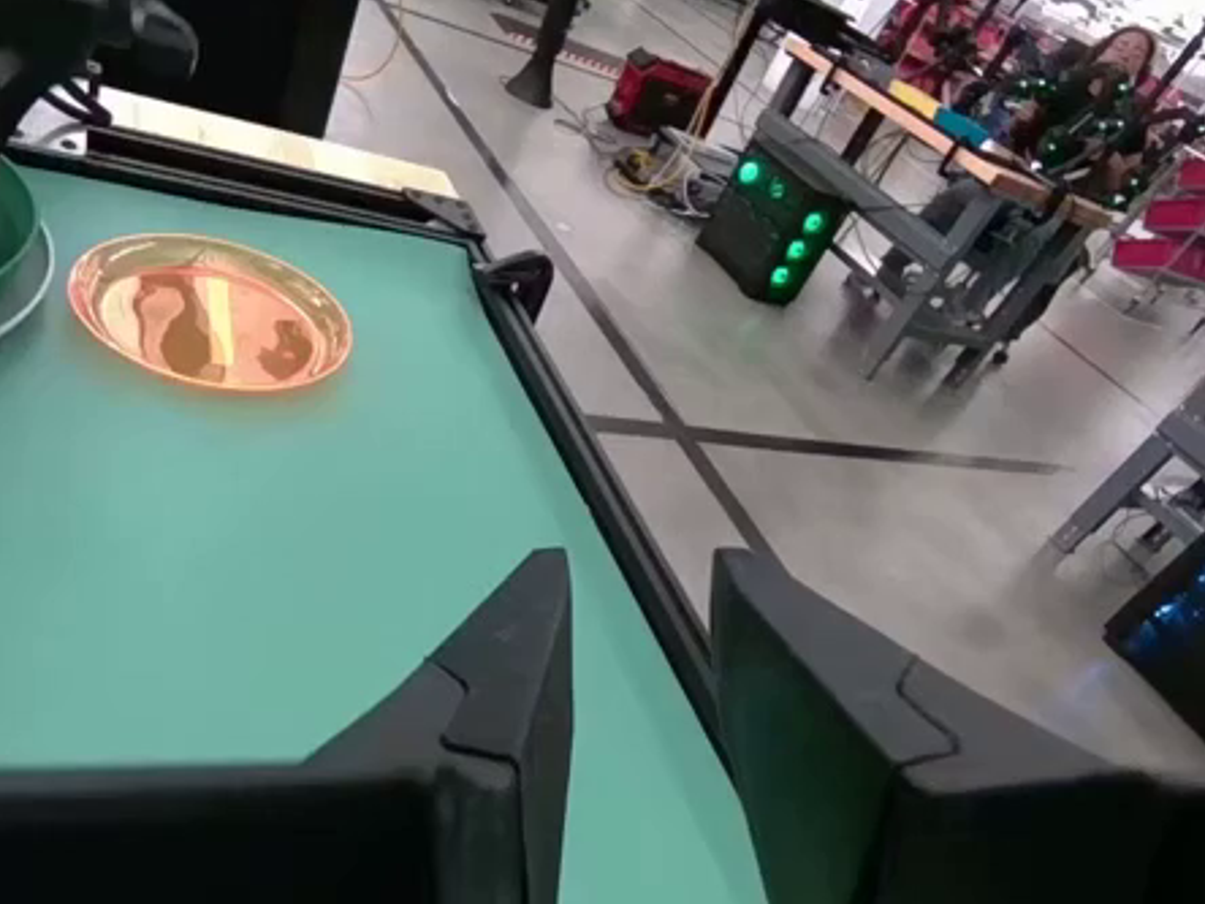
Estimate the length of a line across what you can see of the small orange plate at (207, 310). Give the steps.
Actual size ≈ 16.0 cm
Edges: (72, 274), (348, 353)
Size in the image = √((348 − 72)² + (353 − 274)²) = 287 px
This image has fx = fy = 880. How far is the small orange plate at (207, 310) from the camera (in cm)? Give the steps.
Depth = focal length × actual size ÷ size in the image = 880 × 16.0 ÷ 287 = 49.1 cm
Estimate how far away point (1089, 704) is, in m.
2.300
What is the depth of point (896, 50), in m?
3.526
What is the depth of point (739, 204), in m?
3.736
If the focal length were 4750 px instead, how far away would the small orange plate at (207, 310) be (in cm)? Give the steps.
Depth = focal length × actual size ÷ size in the image = 4750 × 16.0 ÷ 287 = 264.8 cm
